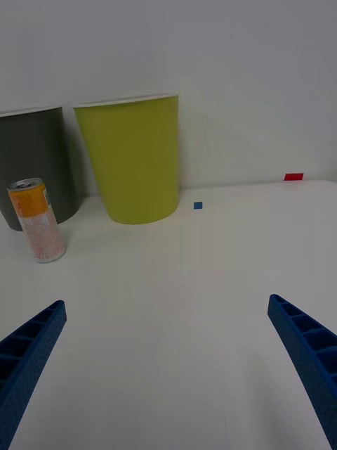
[request] Can you estimate how long the can at x=37, y=219 is in inches? Use a full sentence.
[reply] Taking its longest dimension, the can at x=37, y=219 measures about 5.4 inches.
[request] What distance is the can at x=37, y=219 from the camera at in inches? Use a full sentence.
[reply] The distance from the camera to the can at x=37, y=219 comes out to 16.7 inches.
